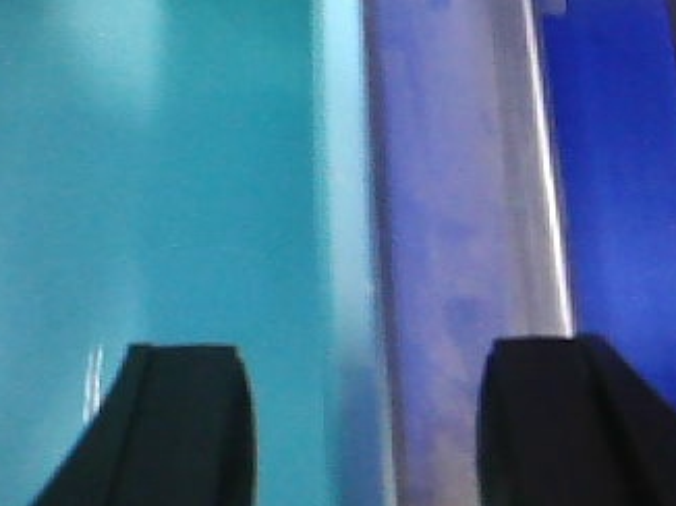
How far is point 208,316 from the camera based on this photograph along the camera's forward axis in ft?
0.73

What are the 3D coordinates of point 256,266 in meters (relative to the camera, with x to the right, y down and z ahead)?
(-0.018, 0.003, 0.228)

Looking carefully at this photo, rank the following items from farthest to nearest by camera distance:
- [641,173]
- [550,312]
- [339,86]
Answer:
[641,173] → [550,312] → [339,86]

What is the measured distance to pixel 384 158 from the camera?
205 mm

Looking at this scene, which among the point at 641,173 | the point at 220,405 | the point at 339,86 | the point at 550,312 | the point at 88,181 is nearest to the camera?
the point at 220,405

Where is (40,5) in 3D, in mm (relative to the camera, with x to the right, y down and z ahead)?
(-68, -57, 233)

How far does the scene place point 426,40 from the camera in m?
0.21

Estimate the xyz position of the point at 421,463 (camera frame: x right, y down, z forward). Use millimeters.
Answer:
(15, 38, 196)

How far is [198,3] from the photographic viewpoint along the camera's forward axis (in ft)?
0.77

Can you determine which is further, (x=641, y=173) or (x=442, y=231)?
(x=641, y=173)

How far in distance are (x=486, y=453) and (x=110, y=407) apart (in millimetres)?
40

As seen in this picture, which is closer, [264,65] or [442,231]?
[442,231]

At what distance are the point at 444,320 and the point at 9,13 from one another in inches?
4.82

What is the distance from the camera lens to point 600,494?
9.8cm

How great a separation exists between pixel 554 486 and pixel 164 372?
0.04 m

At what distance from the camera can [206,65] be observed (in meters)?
0.23

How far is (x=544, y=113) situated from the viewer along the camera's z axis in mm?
204

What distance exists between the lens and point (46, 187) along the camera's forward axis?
227 millimetres

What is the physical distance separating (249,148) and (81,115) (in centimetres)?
3.8

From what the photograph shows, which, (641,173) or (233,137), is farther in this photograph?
(641,173)

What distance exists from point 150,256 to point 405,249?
5.8 centimetres

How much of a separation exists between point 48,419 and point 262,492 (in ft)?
0.17

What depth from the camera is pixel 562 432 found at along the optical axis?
0.346ft
